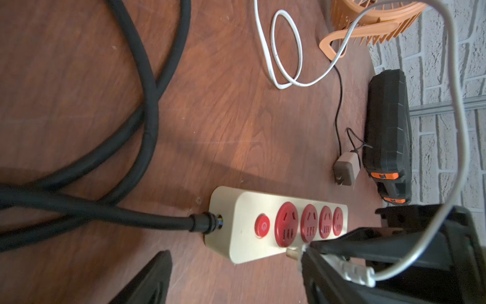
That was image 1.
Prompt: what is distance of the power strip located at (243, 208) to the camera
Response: 11.4 centimetres

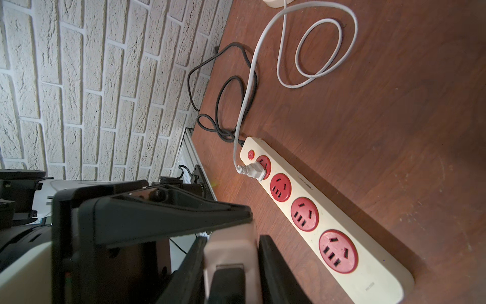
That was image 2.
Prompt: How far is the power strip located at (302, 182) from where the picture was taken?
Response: 22.0 centimetres

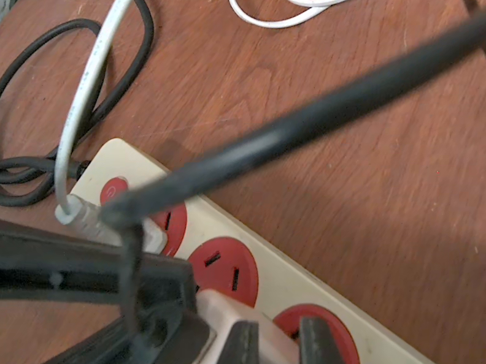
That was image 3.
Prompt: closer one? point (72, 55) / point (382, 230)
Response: Point (382, 230)

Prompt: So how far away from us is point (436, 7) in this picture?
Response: 19.3 centimetres

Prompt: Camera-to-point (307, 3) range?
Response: 23.1 centimetres

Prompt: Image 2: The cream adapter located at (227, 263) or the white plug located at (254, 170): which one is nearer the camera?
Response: The cream adapter

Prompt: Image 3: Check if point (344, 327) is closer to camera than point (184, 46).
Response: Yep

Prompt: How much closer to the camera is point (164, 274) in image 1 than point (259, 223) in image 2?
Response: 22.2 centimetres

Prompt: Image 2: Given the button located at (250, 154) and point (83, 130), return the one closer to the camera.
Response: The button located at (250, 154)

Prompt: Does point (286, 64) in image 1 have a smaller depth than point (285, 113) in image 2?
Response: Yep

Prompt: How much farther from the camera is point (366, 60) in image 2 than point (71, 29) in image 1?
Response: 11.1 centimetres

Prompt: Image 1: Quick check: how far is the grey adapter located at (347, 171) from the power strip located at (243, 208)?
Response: 24.7 centimetres

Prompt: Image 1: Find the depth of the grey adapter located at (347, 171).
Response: 29.3 centimetres

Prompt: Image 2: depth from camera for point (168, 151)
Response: 70.8 centimetres

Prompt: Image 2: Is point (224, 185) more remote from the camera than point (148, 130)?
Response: Nope

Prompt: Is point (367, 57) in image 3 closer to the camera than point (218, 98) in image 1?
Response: Nope

